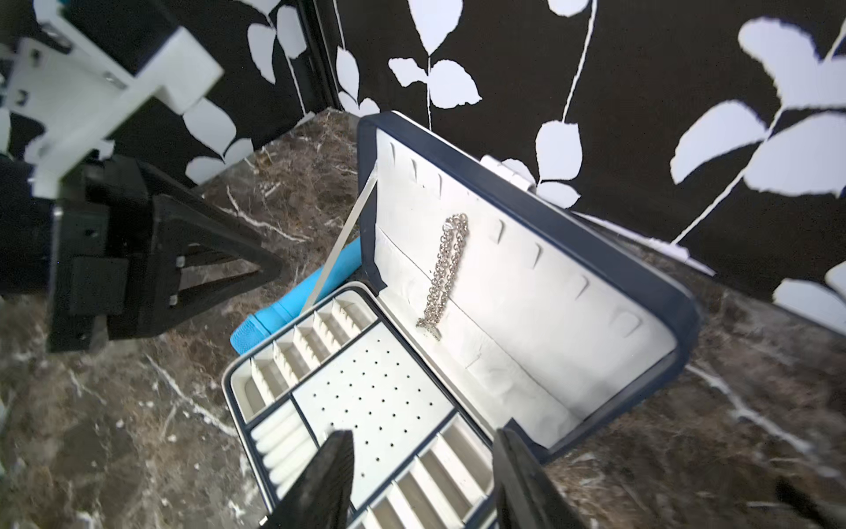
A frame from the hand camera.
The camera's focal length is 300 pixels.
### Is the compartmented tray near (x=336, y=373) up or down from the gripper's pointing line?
Down.

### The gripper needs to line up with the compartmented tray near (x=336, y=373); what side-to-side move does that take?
76 millimeters left.

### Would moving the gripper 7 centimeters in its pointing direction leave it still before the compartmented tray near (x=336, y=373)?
Yes.

